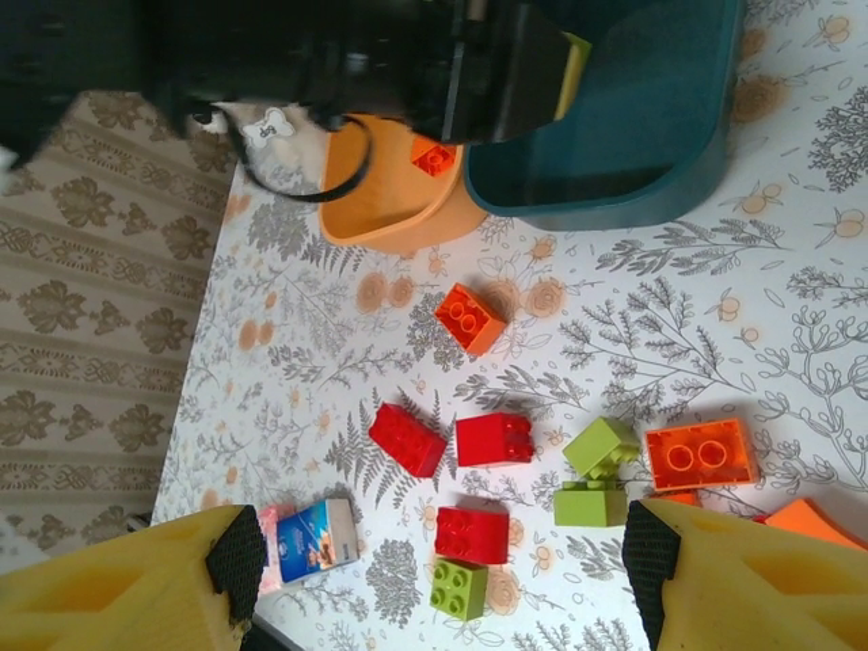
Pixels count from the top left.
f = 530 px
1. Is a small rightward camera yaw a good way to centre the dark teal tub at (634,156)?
yes
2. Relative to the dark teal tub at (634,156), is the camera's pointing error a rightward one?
no
